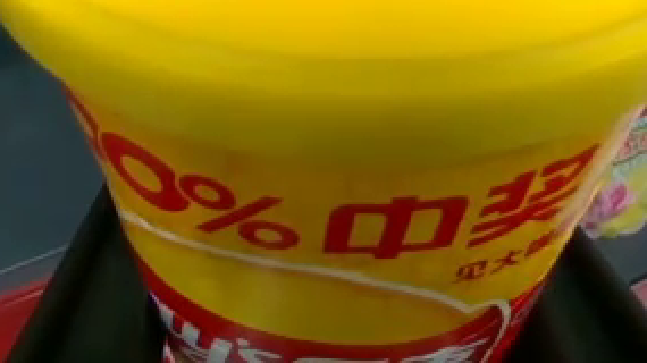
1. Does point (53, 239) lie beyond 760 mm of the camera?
No
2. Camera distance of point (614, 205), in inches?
32.5
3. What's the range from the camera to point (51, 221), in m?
0.337
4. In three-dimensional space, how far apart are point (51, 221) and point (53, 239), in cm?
1.1
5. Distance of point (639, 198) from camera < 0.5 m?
No
